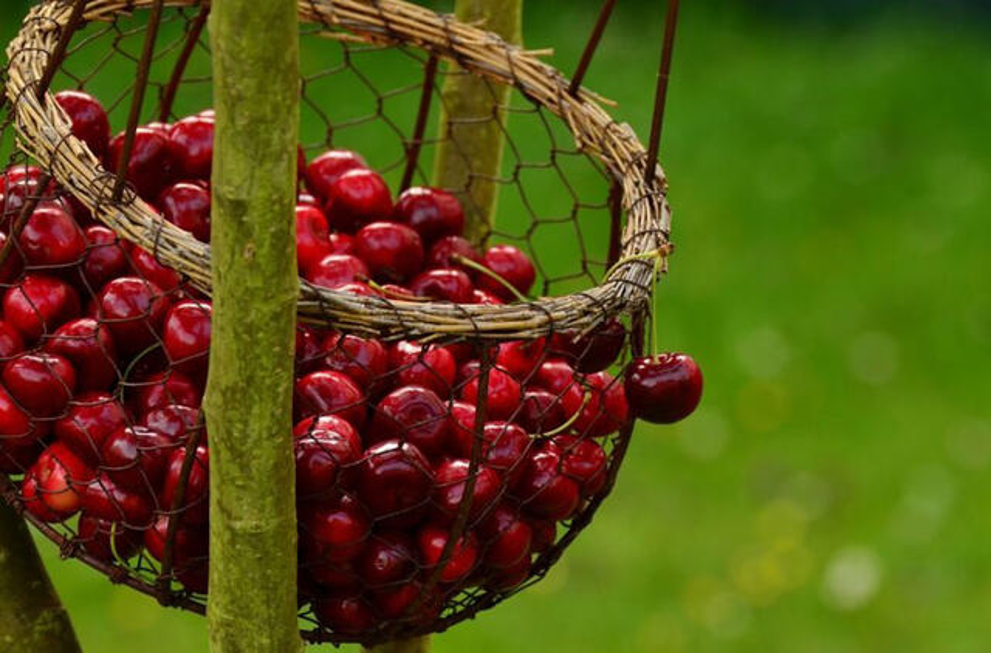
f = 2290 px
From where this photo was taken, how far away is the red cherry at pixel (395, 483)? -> 64.3 centimetres
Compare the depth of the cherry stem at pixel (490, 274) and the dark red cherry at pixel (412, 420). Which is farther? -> the cherry stem
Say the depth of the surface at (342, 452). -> 63.7 centimetres
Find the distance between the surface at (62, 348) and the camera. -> 66.5 centimetres
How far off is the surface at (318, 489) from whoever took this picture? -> 63.9 centimetres
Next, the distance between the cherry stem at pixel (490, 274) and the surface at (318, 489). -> 14.6 centimetres
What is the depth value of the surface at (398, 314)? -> 61.2 centimetres
